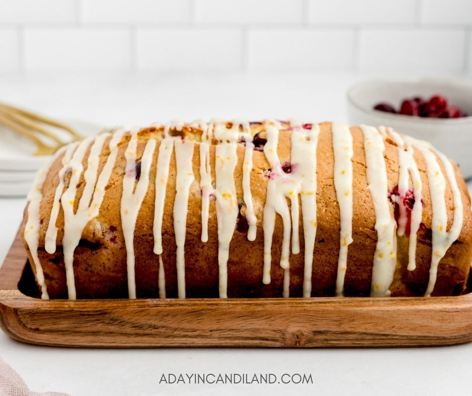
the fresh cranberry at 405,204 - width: 1.3 centimeters
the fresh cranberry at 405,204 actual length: 2.2 centimeters
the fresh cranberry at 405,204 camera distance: 45.4 centimeters
